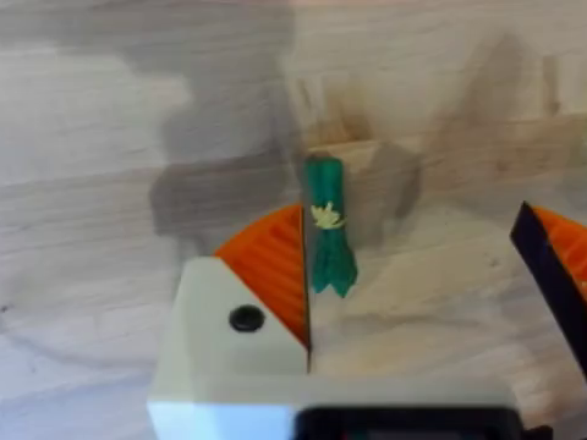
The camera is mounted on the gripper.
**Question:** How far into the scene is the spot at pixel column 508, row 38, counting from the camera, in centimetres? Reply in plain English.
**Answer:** Looking through the camera, the spot at pixel column 508, row 38 is about 33.4 cm away.

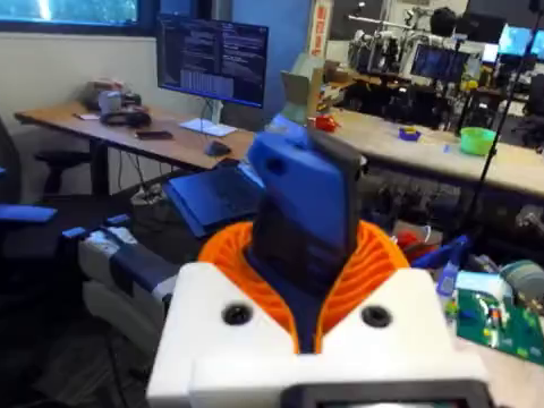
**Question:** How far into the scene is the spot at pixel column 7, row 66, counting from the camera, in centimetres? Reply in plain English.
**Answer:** Looking through the camera, the spot at pixel column 7, row 66 is about 202.7 cm away.

